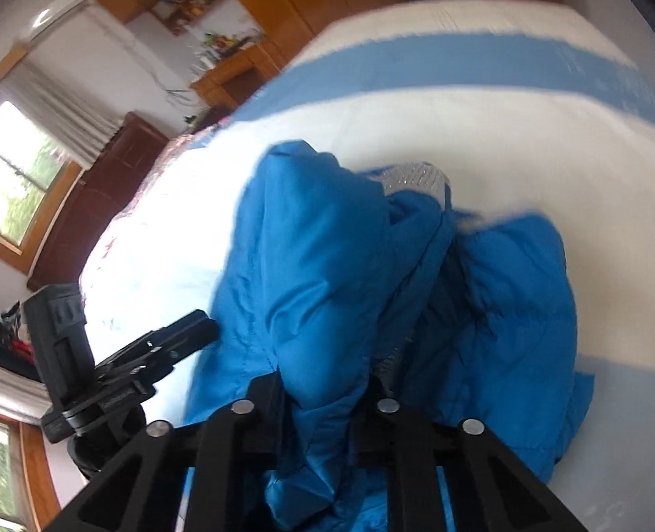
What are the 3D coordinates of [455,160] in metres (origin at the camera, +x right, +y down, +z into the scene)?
(0.138, -0.114, 0.264)

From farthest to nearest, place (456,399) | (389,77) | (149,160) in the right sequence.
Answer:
(149,160)
(389,77)
(456,399)

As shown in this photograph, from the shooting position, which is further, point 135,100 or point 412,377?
point 135,100

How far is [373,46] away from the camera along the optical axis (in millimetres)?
510

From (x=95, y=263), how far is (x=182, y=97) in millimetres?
1896

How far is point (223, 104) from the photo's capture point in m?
2.419

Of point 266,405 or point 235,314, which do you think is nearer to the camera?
point 266,405

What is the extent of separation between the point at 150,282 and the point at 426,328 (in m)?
0.483

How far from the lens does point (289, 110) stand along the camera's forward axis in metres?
0.495

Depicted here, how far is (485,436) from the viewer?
0.202 ft

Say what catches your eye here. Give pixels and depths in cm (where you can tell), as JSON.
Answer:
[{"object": "window", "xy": [2, 175]}, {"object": "dark wooden headboard", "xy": [99, 197], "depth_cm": 167.6}, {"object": "jacket", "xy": [327, 289], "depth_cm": 9.1}]

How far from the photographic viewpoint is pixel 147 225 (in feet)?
1.975

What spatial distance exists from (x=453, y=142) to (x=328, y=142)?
181 millimetres

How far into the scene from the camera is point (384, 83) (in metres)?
0.397

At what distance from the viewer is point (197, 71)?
2.238m

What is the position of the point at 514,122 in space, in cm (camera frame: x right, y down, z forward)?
(22.6, -17.5, 24.8)

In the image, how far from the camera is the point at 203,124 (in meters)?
2.201

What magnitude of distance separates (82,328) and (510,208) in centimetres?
36.4
